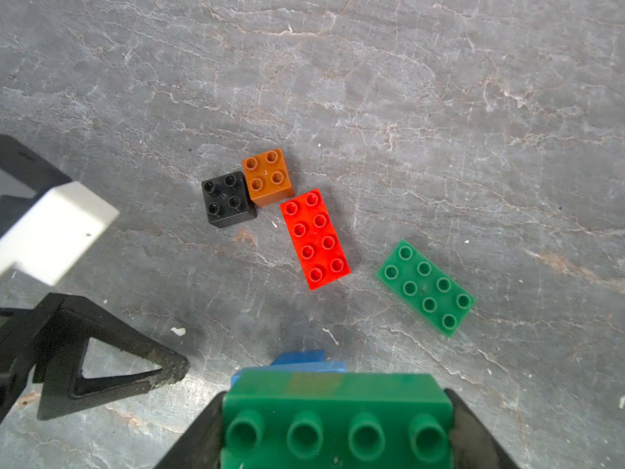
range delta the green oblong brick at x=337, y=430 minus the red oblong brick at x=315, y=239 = -13.2 cm
